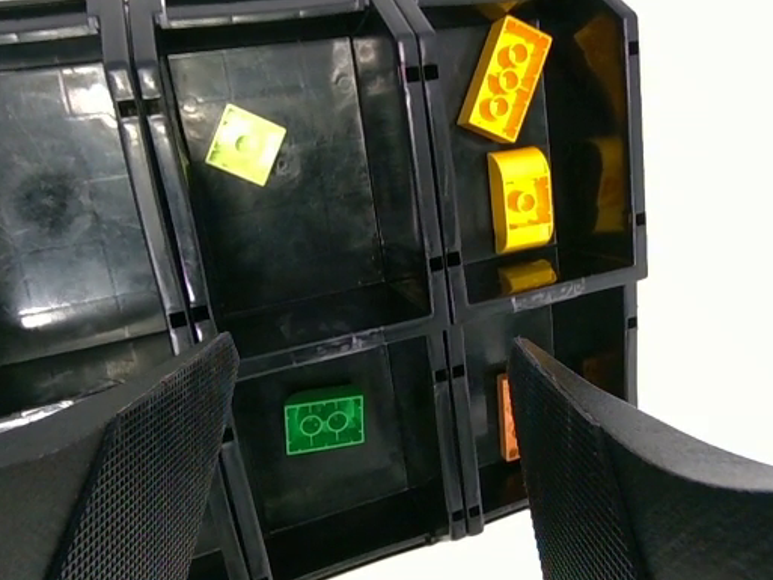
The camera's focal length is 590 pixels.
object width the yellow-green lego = 0.032 m
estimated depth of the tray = 0.290 m
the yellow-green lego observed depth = 0.302 m
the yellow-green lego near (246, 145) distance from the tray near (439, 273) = 0.119 m
